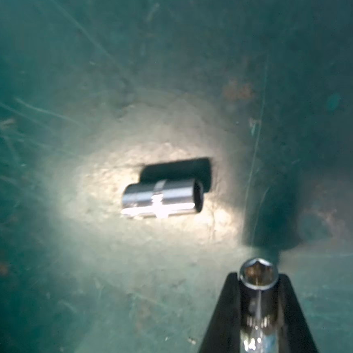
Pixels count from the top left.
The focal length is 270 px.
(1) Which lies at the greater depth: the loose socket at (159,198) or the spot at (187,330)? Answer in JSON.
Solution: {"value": "spot at (187,330)"}
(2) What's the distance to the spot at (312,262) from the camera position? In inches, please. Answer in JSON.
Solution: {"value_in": 4}
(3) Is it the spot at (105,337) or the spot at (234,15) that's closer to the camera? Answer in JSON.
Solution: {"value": "spot at (234,15)"}
